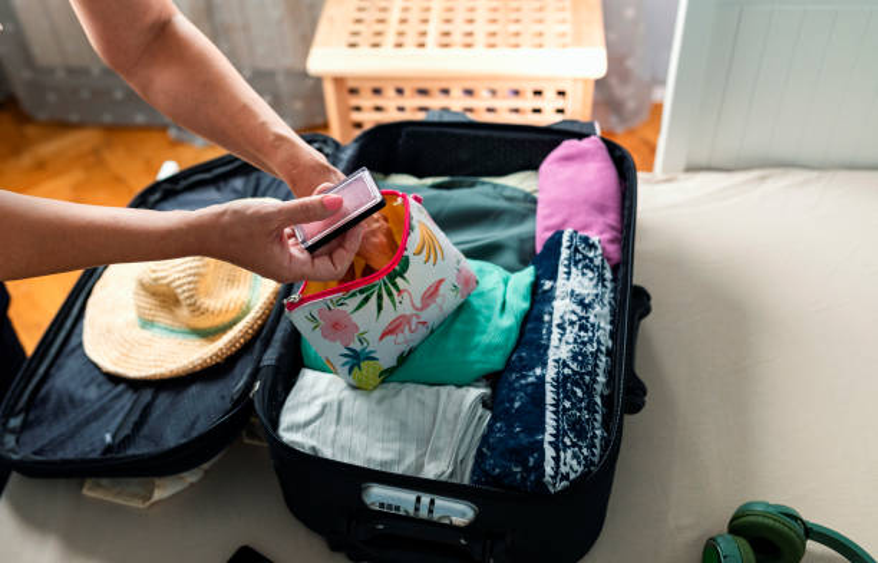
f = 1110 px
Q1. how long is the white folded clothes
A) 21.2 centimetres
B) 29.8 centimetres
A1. A) 21.2 centimetres

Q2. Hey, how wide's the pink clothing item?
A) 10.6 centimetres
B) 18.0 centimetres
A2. A) 10.6 centimetres

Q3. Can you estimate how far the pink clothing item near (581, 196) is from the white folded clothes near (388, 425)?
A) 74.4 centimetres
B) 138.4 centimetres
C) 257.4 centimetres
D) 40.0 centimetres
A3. D) 40.0 centimetres

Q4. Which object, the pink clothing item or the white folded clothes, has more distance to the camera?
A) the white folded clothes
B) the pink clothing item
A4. B) the pink clothing item

